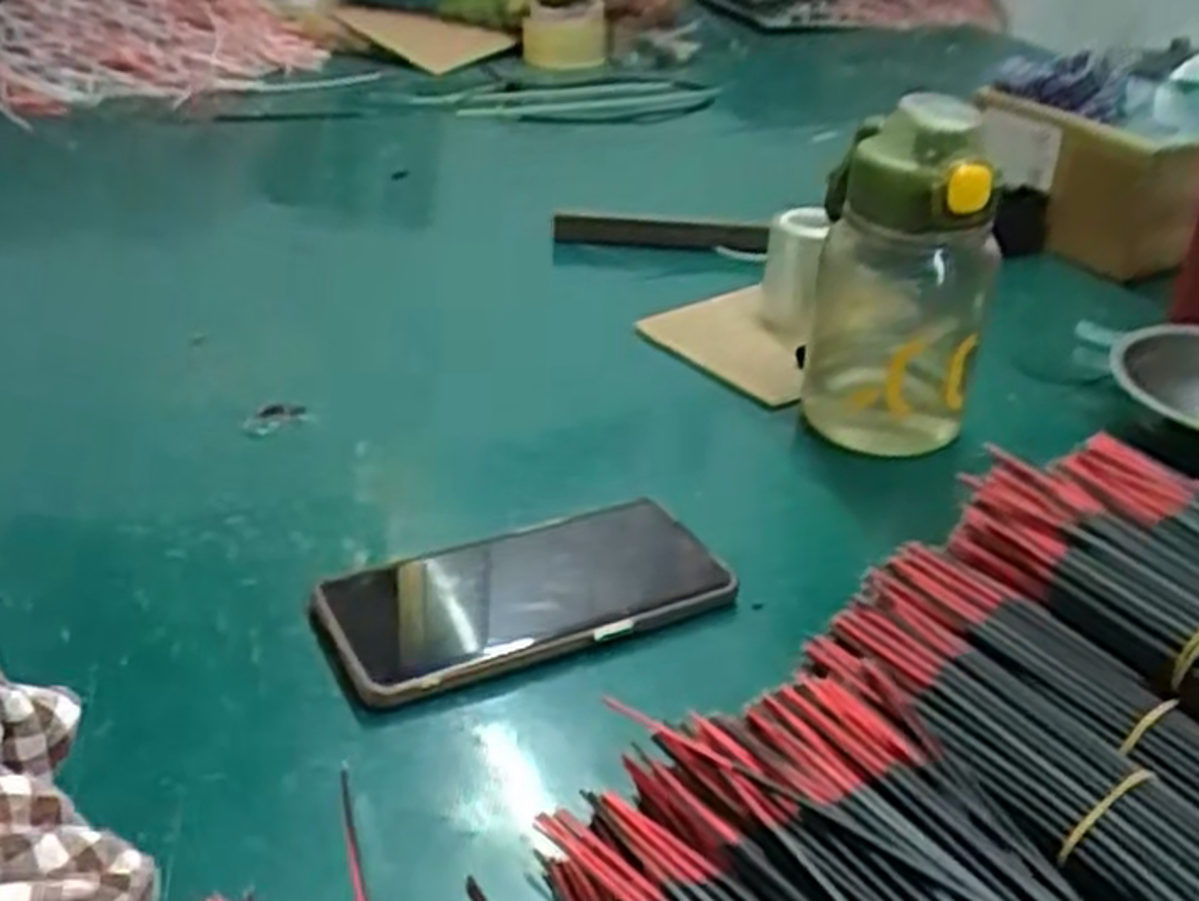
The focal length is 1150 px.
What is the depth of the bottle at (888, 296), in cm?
58.4
